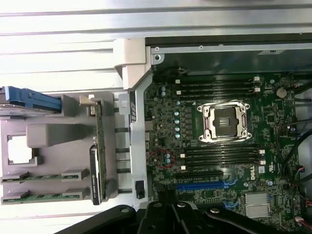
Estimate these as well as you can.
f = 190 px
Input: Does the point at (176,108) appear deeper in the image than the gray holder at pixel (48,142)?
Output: yes
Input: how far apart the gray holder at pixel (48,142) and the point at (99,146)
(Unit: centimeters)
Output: 8.1 centimeters
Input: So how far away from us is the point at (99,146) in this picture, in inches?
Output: 11.9 inches
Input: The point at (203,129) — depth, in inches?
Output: 14.2 inches
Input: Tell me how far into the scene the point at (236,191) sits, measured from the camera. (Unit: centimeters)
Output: 36.1 centimeters
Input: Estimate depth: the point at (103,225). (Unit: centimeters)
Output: 8.6 centimeters
